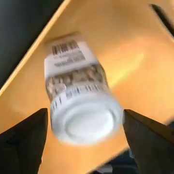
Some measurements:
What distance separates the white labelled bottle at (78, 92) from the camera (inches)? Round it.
3 inches

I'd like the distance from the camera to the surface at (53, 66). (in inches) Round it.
4 inches

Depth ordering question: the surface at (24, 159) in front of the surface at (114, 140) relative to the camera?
yes

